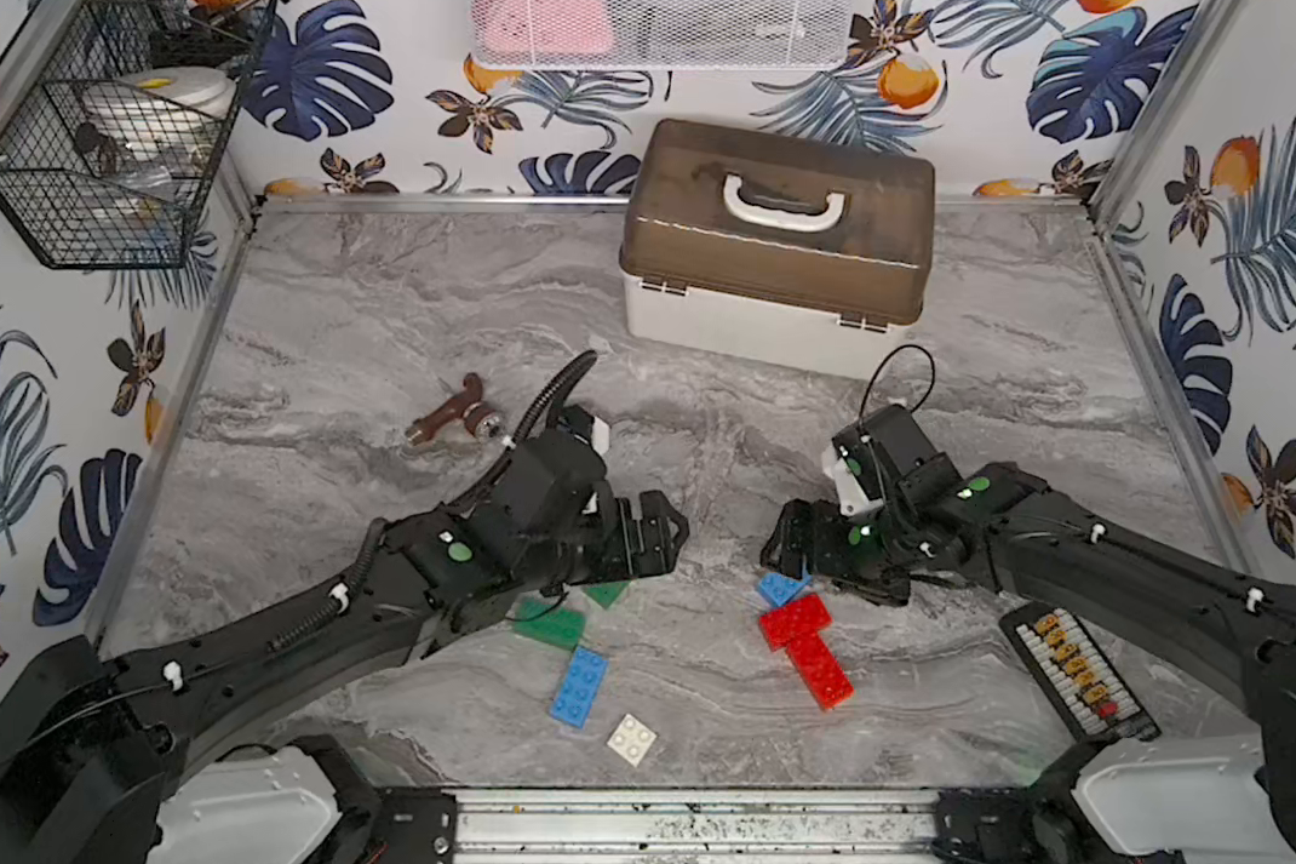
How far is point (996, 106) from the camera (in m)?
1.147
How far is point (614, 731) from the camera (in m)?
0.804
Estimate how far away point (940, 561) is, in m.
0.637
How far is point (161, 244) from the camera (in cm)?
78.4
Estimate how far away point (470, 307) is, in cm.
112.8
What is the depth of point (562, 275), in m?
1.161
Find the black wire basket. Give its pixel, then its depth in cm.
(102, 141), 83.6 cm
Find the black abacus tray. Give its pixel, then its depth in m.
(1055, 642), 0.850 m
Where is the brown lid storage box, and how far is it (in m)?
(766, 246), 0.915 m
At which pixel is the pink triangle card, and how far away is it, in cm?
(546, 11), 88.3 cm
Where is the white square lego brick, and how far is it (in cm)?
(632, 739), 80.1 cm
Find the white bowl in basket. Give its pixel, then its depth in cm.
(210, 89), 85.1 cm
